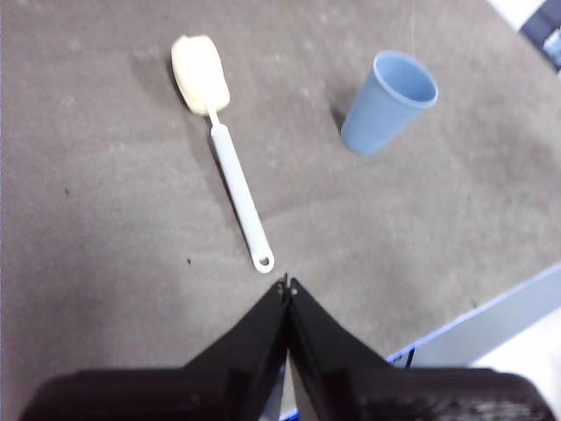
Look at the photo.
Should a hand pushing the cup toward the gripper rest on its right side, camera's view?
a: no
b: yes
b
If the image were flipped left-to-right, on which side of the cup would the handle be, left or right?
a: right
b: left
a
